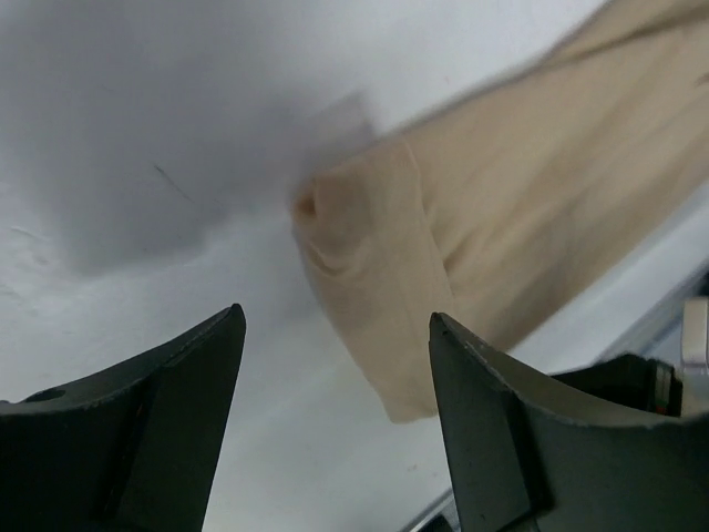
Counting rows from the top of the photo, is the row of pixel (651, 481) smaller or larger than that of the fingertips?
larger
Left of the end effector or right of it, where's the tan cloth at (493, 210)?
right
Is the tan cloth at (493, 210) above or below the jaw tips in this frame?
above
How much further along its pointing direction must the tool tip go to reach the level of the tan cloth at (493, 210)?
~0.096 meters
